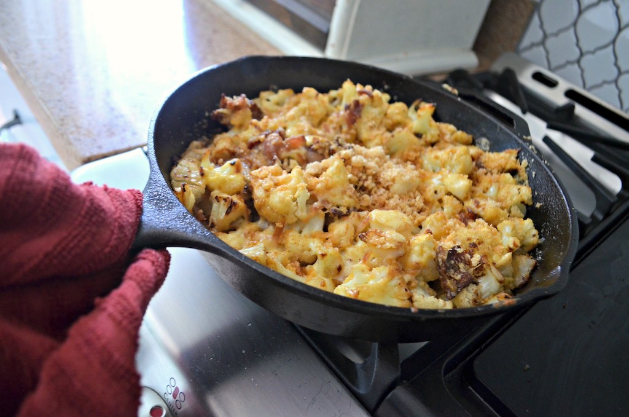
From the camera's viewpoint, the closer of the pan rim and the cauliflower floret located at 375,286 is the pan rim.
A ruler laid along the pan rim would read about 227 mm.
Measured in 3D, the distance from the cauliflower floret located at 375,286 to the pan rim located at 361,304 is 48 mm.
